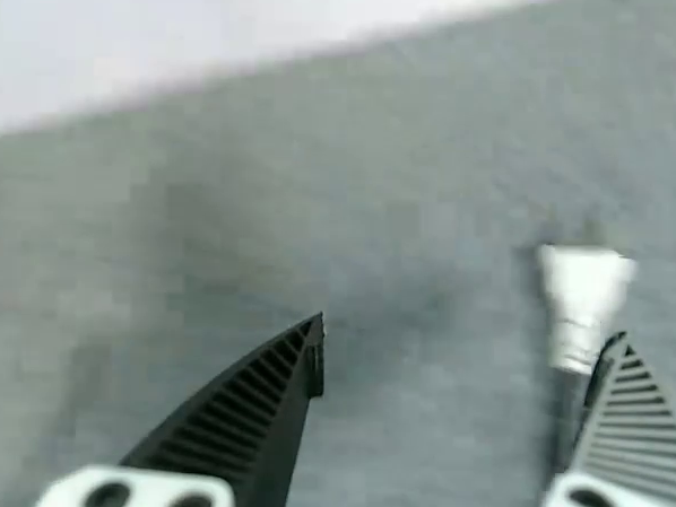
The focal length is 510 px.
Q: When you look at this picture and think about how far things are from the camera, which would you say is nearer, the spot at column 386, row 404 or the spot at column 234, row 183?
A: Of the two, the spot at column 386, row 404 and the spot at column 234, row 183, the one nearest the camera is the spot at column 386, row 404.
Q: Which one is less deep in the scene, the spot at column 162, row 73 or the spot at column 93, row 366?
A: The nearer to the camera, of the spot at column 162, row 73 and the spot at column 93, row 366, is the spot at column 93, row 366.
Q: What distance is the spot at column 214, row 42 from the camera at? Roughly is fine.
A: The z-distance from the camera to the spot at column 214, row 42 is 26 cm.
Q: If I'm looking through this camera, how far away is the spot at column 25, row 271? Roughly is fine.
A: The spot at column 25, row 271 lies at roughly 26 cm from the camera.
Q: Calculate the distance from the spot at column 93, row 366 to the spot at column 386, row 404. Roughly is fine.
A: The spot at column 93, row 366 and the spot at column 386, row 404 are 13 cm apart.
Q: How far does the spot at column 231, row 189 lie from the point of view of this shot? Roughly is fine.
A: From the viewpoint of this photo, the spot at column 231, row 189 is 24 cm away.
